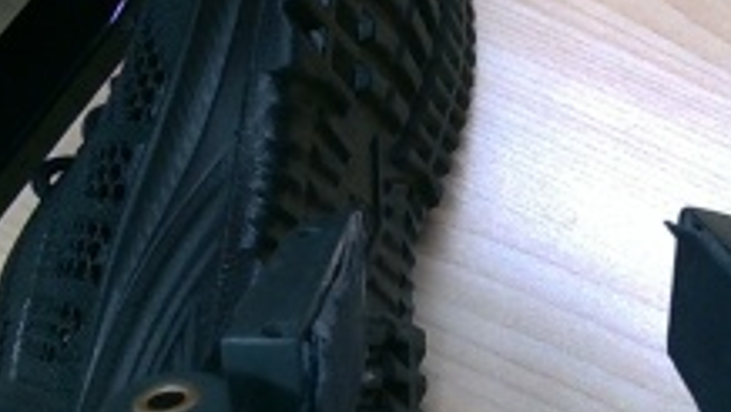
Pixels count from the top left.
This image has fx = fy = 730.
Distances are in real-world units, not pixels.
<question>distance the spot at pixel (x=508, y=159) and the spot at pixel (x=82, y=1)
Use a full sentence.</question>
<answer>The spot at pixel (x=508, y=159) and the spot at pixel (x=82, y=1) are 164 millimetres apart.</answer>
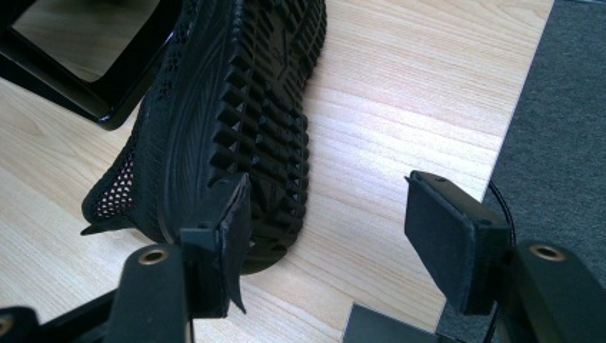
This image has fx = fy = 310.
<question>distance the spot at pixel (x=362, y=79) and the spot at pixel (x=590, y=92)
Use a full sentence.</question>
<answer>The spot at pixel (x=362, y=79) and the spot at pixel (x=590, y=92) are 949 millimetres apart.</answer>
